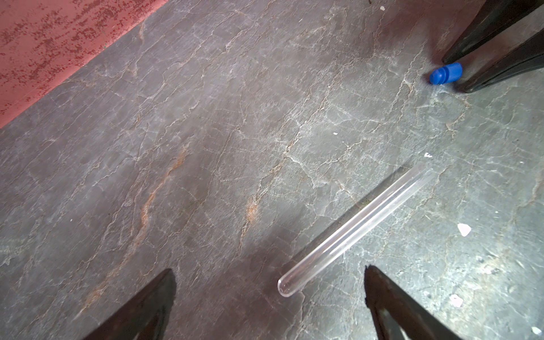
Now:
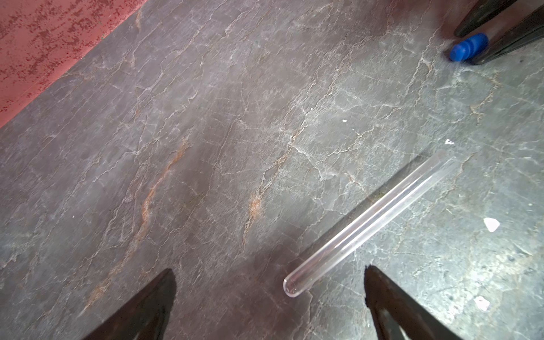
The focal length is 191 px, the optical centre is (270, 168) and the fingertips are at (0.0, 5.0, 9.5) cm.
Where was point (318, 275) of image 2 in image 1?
[310, 276]
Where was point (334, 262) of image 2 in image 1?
[325, 264]
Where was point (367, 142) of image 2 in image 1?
[355, 154]
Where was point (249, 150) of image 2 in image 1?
[246, 158]
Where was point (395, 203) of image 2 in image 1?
[380, 209]
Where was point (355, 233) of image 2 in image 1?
[344, 237]
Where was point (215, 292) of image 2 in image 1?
[212, 293]
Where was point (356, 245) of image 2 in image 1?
[345, 248]
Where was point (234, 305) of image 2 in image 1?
[230, 306]
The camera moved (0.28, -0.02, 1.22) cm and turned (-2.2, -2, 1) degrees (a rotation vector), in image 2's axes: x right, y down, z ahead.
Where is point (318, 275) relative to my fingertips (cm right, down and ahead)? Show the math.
Same point in image 1: (310, 276)
Lens distortion: small
Without the rotation = (310, 276) rotated by (2.2, 2, -1) degrees = (318, 267)
Disparity in y = 267 − 275 = -8 px, too small to triangulate
Estimated depth ≈ 13.8 cm
Right of the camera ≈ 3.5 cm
Down from the camera ≈ 7.2 cm
From the fingertips = (right, down, depth) − fingertips = (3.5, 7.2, 13.8) − (0.0, 5.0, 9.5) = (3.5, 2.2, 4.3) cm
Would closing now pinch that exact spot? no
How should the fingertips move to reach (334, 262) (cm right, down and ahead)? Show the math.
Same point in image 1: (325, 264)
Lens distortion: small
Without the rotation = (325, 264) rotated by (2.2, 2, -1) degrees = (333, 255)
Disparity in y = 255 − 262 = -7 px, too small to triangulate
Estimated depth ≈ 13.8 cm
Right of the camera ≈ 4.6 cm
Down from the camera ≈ 6.3 cm
From the fingertips = (right, down, depth) − fingertips = (4.6, 6.3, 13.8) − (0.0, 5.0, 9.5) = (4.6, 1.3, 4.3) cm
Would closing now pinch that exact spot? no
